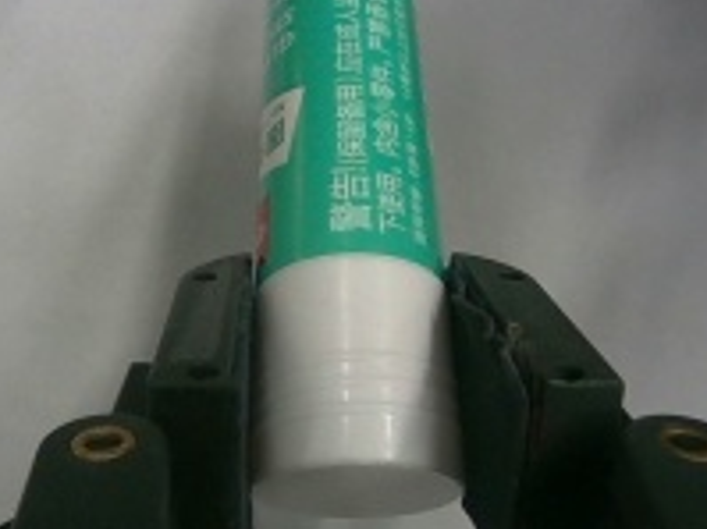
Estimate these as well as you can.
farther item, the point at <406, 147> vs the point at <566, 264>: point at <566, 264>
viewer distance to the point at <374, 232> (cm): 8.4
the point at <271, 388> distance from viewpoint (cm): 7.8
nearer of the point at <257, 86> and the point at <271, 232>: point at <271, 232>
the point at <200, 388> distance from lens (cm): 6.8
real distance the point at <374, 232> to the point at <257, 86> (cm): 10.6
